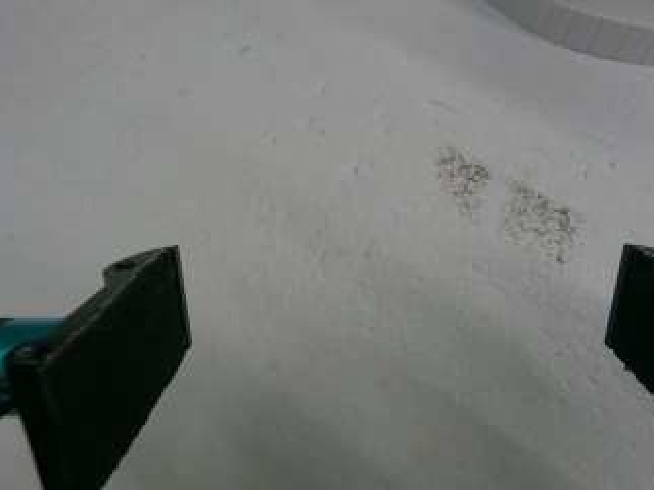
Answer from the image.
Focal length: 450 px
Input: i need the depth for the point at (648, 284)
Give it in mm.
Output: Roughly 79 mm.
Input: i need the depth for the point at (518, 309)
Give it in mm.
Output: Roughly 125 mm.
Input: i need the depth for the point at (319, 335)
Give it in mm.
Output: Roughly 126 mm.
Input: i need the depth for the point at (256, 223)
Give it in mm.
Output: Roughly 146 mm.
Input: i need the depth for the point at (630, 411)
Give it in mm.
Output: Roughly 109 mm.
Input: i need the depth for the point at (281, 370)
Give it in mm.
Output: Roughly 122 mm.
